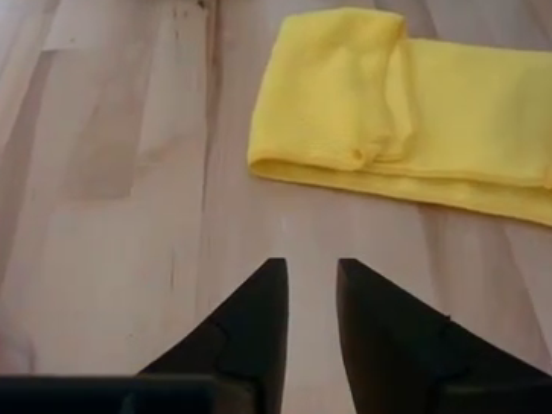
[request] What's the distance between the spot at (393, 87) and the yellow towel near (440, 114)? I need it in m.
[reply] 0.04 m
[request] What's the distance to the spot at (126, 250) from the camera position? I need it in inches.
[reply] 11 in
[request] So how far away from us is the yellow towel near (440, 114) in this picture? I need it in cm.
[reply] 33 cm
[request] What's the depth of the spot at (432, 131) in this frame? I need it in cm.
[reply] 32 cm
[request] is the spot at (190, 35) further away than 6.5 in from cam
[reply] yes
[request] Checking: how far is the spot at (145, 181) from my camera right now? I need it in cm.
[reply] 32 cm
